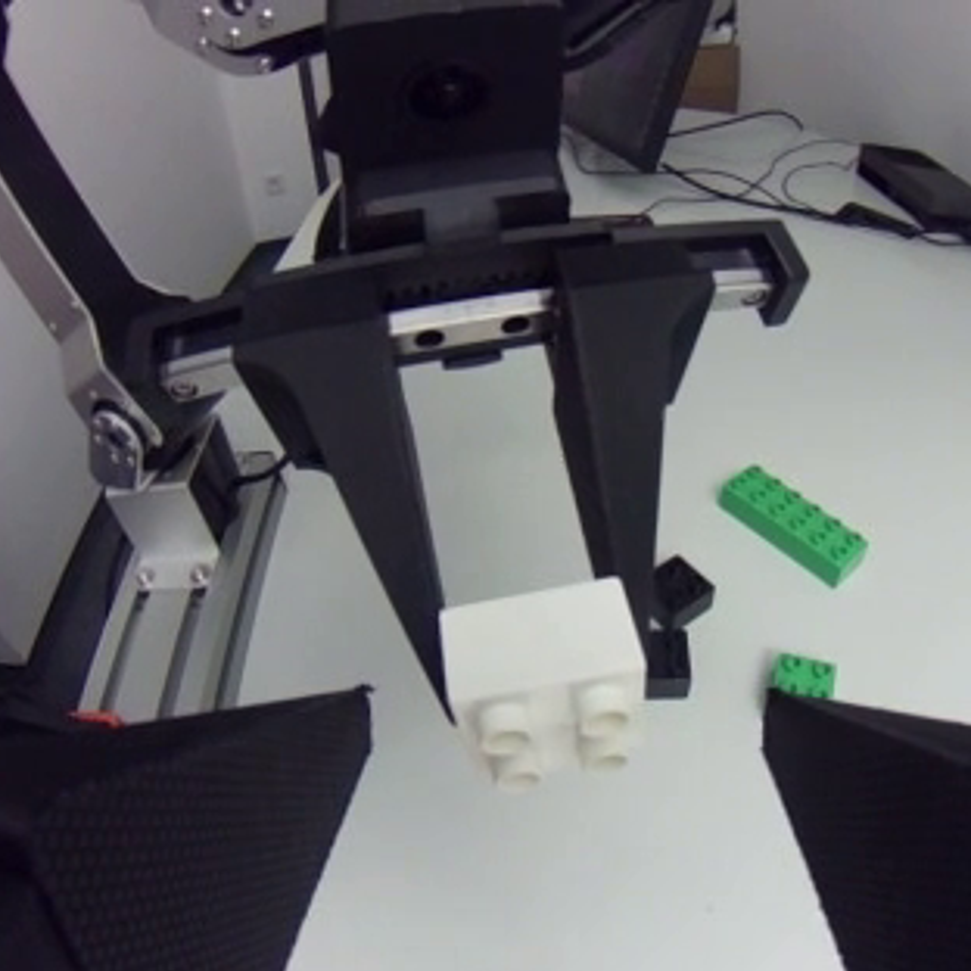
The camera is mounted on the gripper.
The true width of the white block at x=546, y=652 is 0.031m.
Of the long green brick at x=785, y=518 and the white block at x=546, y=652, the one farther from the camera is the long green brick.
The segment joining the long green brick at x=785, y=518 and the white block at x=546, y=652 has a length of 0.335m.
